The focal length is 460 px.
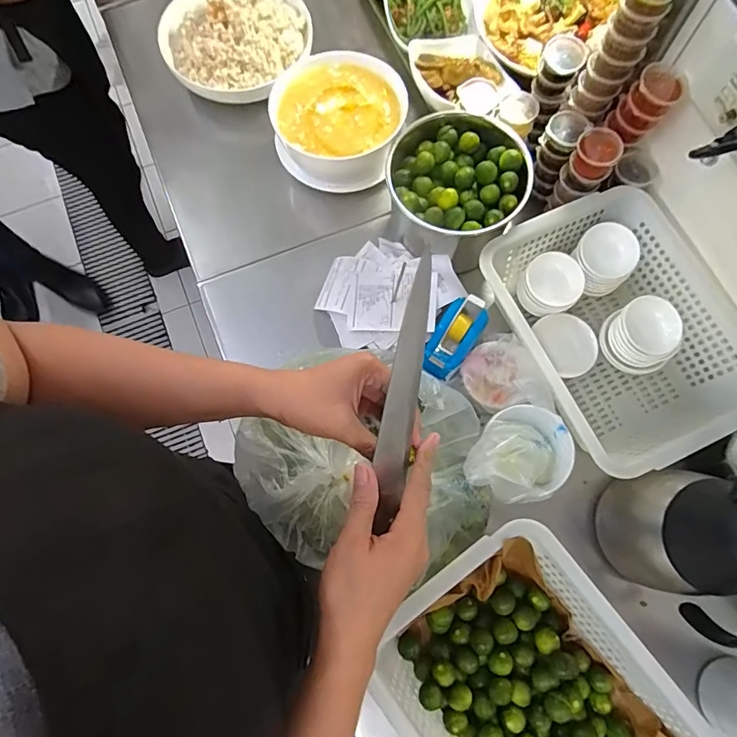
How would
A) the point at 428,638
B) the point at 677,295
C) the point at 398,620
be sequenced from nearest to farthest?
the point at 398,620, the point at 428,638, the point at 677,295

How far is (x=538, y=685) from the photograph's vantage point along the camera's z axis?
0.470 m

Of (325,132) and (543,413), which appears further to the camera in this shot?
(325,132)

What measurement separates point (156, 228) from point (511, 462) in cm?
151.7

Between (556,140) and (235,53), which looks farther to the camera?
(235,53)

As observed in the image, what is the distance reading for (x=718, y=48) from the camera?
0.495 m

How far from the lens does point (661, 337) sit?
541mm

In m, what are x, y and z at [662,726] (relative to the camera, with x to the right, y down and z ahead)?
(0.300, 0.366, 0.445)

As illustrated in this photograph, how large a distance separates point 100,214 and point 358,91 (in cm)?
116.8

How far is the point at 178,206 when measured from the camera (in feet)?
2.398

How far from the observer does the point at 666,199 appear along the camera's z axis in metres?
0.592

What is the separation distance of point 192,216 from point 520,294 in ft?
1.665

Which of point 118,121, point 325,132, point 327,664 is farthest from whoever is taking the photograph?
point 118,121

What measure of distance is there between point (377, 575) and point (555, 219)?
474 millimetres

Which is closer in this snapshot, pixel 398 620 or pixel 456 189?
pixel 398 620

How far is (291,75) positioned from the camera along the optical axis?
2.252ft

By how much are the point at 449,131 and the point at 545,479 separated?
17.75 inches

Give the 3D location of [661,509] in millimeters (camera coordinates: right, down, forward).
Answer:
(304, 148, 467)

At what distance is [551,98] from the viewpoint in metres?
0.636

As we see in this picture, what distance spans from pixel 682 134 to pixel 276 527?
644 mm

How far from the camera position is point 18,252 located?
142.0 cm

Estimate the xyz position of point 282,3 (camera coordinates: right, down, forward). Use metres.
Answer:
(-0.136, -0.577, 0.773)

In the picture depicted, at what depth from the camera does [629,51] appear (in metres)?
0.522
